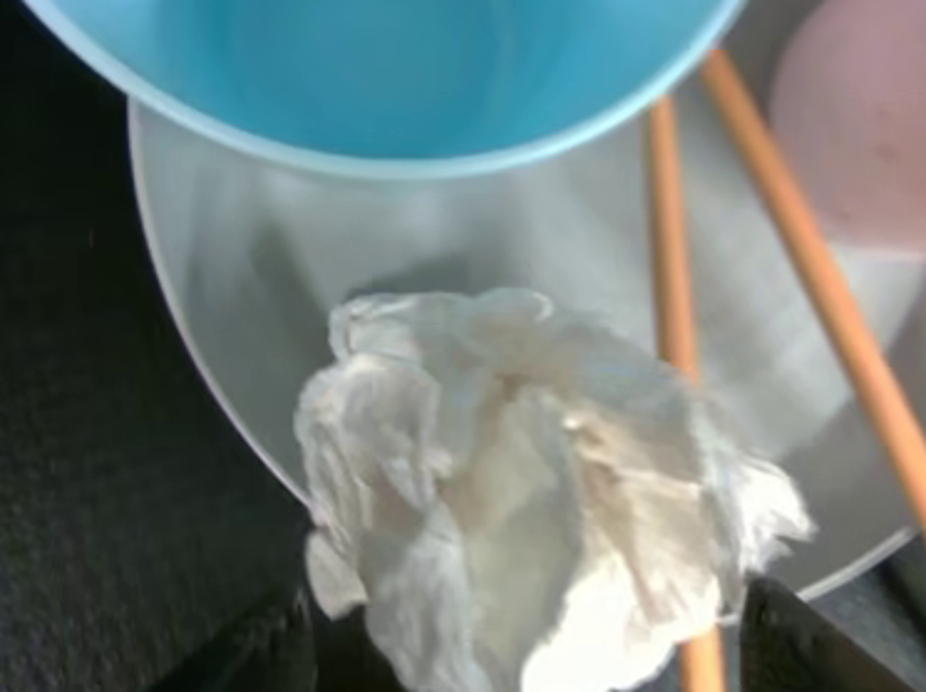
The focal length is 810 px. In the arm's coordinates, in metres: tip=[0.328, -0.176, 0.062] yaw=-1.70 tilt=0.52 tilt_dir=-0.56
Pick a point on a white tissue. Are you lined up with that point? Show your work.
White tissue: at (549, 514)
Going straight down, the gripper lands at: (515, 610)
Error right in the picture ≈ 0.005 m
Error up in the picture ≈ 0.012 m
Picture right, in the arm's axes = (cos(yaw), sin(yaw)) = (cos(-1.70), sin(-1.70)) = (-0.129, -0.992)
Picture up, in the arm's axes = (-sin(yaw), cos(yaw)) = (0.992, -0.129)
Move = error right × picture right + error up × picture up = 0.005 × (-0.129, -0.992) + 0.012 × (0.992, -0.129) = (0.011, -0.007) m
Target = tip + move = (0.328, -0.176) + (0.011, -0.007) = (0.339, -0.183) m
Distance to move = √(0.011² + (-0.007)²) = 0.013 m
Lined up (within 0.02 m)? 0.013 < 0.02, so yes
